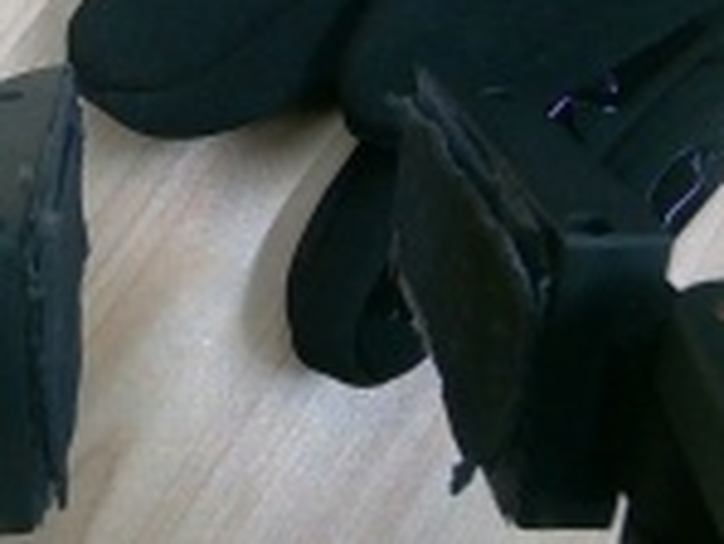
What's the length of the vector from the point at [298, 12] to the point at [21, 357], in cm? Tell me briefly.

Looks like 8.4 centimetres.

Between the point at [517, 235] and the point at [638, 201], what's the distance, in cm? Tell me briefly.

Just about 0.9 centimetres.

What's the z-distance of the point at [148, 318] from the camera, in cm? Tell me briefly.

Close to 15.1 centimetres.

How far is the point at [298, 12] from me, looking through this camera, in cm? Tell me briefly.

Roughly 14.8 centimetres.

